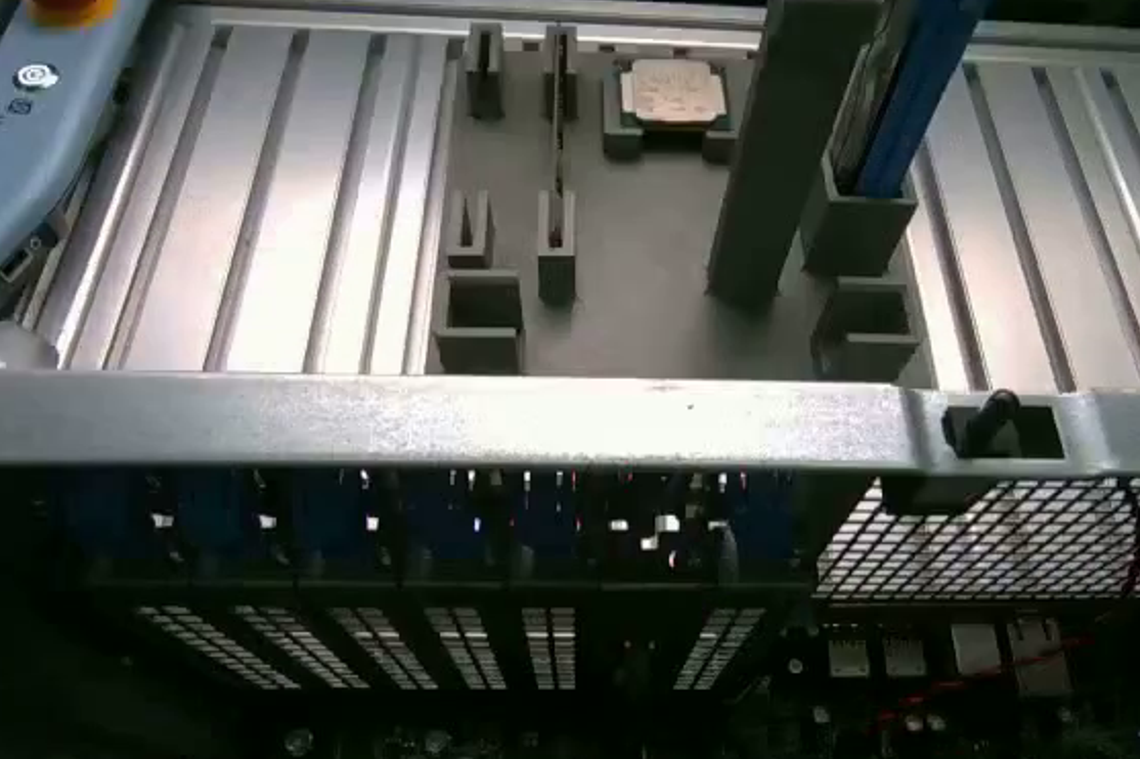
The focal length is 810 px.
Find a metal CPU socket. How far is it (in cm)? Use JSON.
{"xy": [666, 91], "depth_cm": 38.7}
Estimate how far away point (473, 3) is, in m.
0.438
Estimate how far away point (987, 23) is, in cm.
45.6
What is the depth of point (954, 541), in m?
0.196
